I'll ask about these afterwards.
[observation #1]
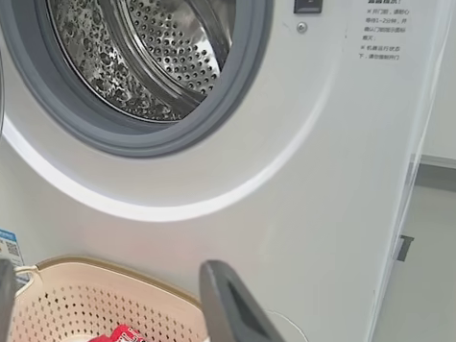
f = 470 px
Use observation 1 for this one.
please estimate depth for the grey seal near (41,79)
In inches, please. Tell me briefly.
Roughly 23 inches from the viewpoint.
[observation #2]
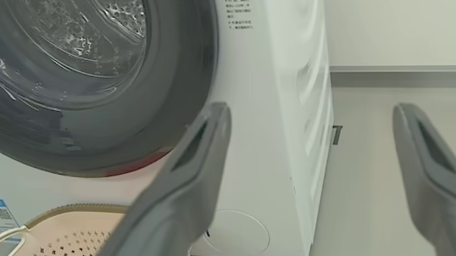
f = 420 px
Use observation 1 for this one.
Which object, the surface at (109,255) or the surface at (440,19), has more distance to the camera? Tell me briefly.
Farther: the surface at (109,255)
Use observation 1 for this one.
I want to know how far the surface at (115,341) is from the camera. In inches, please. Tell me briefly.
23 inches.
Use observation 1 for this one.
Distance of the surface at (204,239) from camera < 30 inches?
yep
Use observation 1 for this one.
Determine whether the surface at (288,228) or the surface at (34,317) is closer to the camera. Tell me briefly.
I'd say the surface at (288,228).
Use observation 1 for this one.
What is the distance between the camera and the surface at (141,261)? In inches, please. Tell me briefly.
The depth is 24 inches.
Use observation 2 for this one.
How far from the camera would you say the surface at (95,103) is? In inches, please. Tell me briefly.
I'd estimate 24 inches.
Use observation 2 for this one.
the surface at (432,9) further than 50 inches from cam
nope
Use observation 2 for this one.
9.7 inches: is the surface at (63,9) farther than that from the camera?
yep
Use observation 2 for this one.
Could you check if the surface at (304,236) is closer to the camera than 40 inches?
yep
